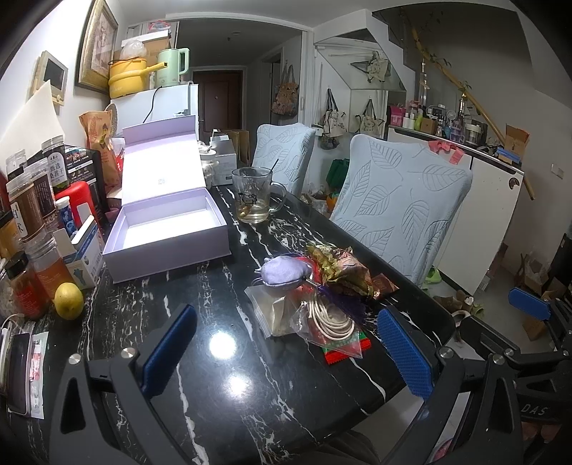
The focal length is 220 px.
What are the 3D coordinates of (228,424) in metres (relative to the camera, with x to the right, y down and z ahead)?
(-0.051, 0.167, 0.145)

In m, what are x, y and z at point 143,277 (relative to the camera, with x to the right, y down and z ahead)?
(-0.235, 0.058, 0.308)

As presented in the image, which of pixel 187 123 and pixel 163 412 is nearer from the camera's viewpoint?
pixel 163 412

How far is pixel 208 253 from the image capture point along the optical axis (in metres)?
0.35

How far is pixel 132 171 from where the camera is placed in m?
0.45

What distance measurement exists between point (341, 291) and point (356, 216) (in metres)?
0.49

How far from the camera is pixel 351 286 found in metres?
0.26

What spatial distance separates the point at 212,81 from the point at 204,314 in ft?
13.72

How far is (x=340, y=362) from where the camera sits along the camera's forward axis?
0.21 m

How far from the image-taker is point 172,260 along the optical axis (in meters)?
0.32

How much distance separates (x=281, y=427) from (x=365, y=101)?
286.1cm

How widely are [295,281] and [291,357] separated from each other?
0.280 ft

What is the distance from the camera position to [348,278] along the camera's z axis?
0.855 ft

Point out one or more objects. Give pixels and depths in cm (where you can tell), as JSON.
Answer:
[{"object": "glass mug", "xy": [256, 197]}, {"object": "lilac plush pouch", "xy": [284, 273], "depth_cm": 24.0}, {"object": "white cord", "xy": [330, 320]}, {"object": "lemon", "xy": [69, 300]}, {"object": "open lilac gift box", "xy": [167, 233]}, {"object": "black marble table", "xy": [222, 386], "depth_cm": 18.0}]

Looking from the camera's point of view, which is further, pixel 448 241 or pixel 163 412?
pixel 448 241

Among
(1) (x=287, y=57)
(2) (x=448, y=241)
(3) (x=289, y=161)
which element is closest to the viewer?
(3) (x=289, y=161)

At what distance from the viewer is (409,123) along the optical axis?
4.499 feet

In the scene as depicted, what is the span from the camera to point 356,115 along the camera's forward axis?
2163 mm
